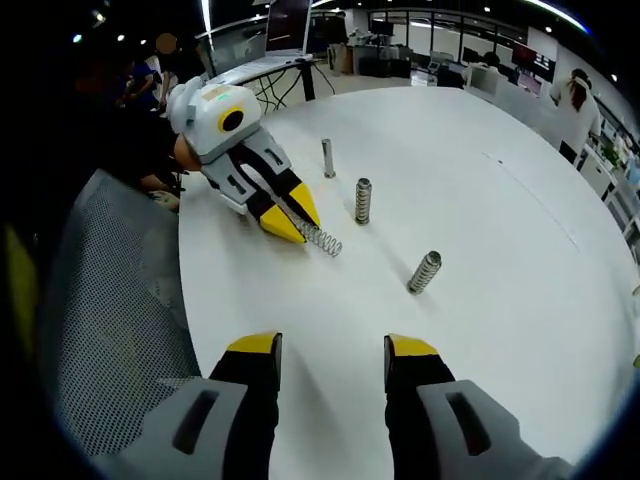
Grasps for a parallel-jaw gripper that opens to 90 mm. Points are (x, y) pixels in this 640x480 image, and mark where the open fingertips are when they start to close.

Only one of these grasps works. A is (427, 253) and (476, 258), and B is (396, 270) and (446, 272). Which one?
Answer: B

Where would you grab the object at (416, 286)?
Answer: [[404, 270], [441, 277]]

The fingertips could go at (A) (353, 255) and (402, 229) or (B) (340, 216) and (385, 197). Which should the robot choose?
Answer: B

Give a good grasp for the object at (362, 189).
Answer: [[346, 203], [379, 205]]

